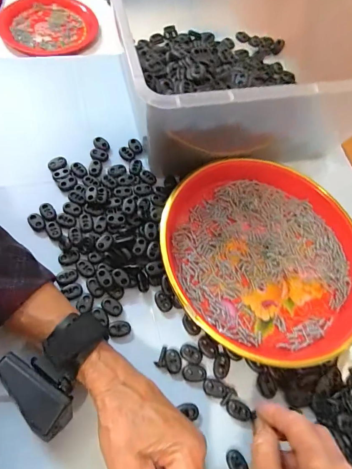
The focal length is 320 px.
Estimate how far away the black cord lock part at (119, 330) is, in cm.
30.3
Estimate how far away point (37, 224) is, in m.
0.333
